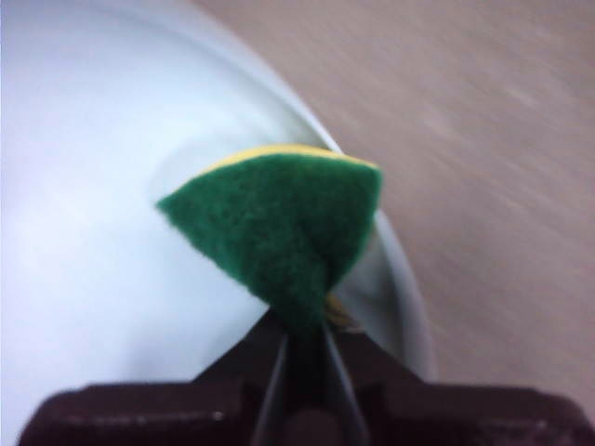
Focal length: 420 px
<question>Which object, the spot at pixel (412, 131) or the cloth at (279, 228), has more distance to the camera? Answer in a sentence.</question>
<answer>That would be the spot at pixel (412, 131).</answer>
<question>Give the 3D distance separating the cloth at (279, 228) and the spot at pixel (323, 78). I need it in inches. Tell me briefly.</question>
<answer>About 10.8 inches, straight-line.</answer>
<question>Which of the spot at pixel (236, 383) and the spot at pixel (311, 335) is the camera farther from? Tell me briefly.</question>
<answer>Farther: the spot at pixel (311, 335)</answer>
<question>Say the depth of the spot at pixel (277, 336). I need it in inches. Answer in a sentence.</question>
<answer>Its depth is about 3.9 inches.</answer>
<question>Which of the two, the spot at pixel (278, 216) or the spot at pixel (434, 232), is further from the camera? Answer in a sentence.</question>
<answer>The farther one is the spot at pixel (434, 232).</answer>
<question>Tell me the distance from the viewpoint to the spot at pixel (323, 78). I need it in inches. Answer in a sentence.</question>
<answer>The camera is 13.8 inches from the spot at pixel (323, 78).</answer>
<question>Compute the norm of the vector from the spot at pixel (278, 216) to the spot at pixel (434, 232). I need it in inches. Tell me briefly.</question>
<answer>~9.0 inches</answer>
